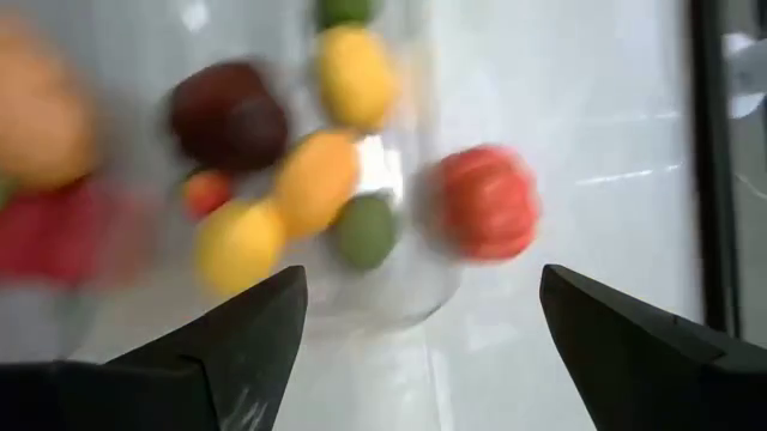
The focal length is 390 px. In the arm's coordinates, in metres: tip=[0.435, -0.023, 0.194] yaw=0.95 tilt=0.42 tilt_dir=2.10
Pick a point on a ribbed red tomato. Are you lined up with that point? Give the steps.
Ribbed red tomato: pixel (487, 200)
Going straight down, the gripper lands at: (361, 251)
Error right in the picture ~ 0.081 m
Error up in the picture ~ 0.033 m
Picture right, in the arm's axes = (cos(yaw), sin(yaw)) = (cos(0.95), sin(0.95)) = (0.582, 0.813)
Picture up, in the arm's axes = (-sin(yaw), cos(yaw)) = (-0.813, 0.582)
Move = error right * picture right + error up * picture up = 0.081 * (0.582, 0.813) + 0.033 * (-0.813, 0.582) = (0.020, 0.085) m
New position = tip + move = (0.435, -0.023) + (0.020, 0.085) = (0.455, 0.062) m
Distance to move = sqrt(0.020**2 + 0.085**2) = 0.087 m
Lined up (within 0.02 m)? 0.087 >= 0.02, so no
